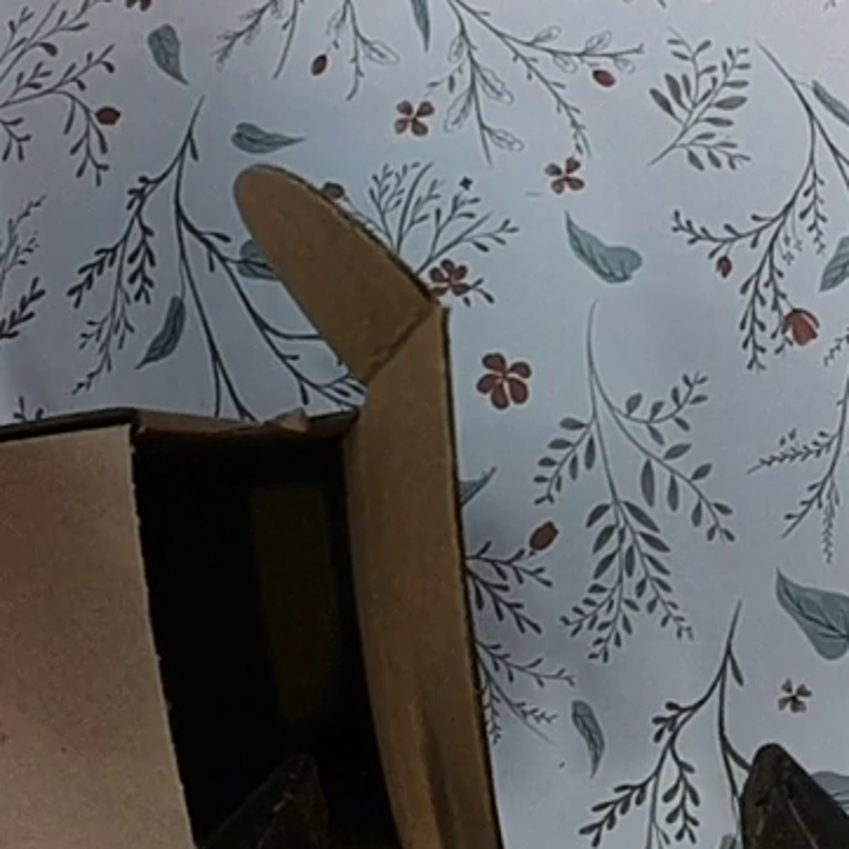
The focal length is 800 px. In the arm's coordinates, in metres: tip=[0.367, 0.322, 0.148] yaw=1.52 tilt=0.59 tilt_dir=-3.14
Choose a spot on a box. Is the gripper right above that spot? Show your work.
Box: pixel (203, 612)
Spot straight below the gripper: (547, 630)
Offset right in the image: about -0.103 m
Offset up in the image: about 0.006 m
Image right, in the arm's axes = (cos(yaw), sin(yaw)) = (cos(1.52), sin(1.52)) = (0.051, 0.999)
Image up, in the arm's axes = (-sin(yaw), cos(yaw)) = (-0.999, 0.051)
Move = offset right * image right + offset up * image up = -0.103 * (0.051, 0.999) + 0.006 * (-0.999, 0.051) = (-0.011, -0.103) m
New position = tip + move = (0.367, 0.322) + (-0.011, -0.103) = (0.356, 0.219) m
Distance to move = sqrt((-0.011)^2 + (-0.103)^2) = 0.104 m
Lined up (within 0.02 m)? 0.104 >= 0.02, so no
